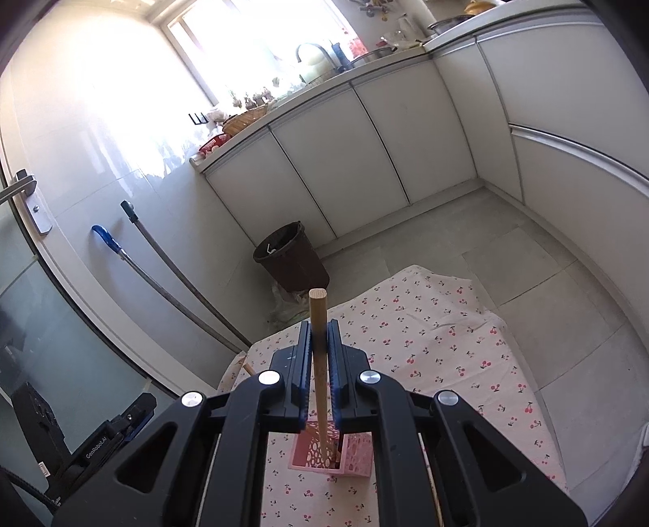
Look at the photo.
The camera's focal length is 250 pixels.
the depth move for the dark bin near (294, 264) to reach the cloth near (422, 328), relative to the camera, is closer
toward the cloth near (422, 328), the camera-relative depth direction for the basket near (237, 123): closer
Left/right direction to push the cloth near (422, 328) to the basket near (237, 123): left.
Compared with the cloth near (422, 328), the dark bin near (294, 264) sits to the left in the photo.
Considering only the image's vertical axis, the way the basket near (237, 123) lies from the cloth near (422, 328) is up.
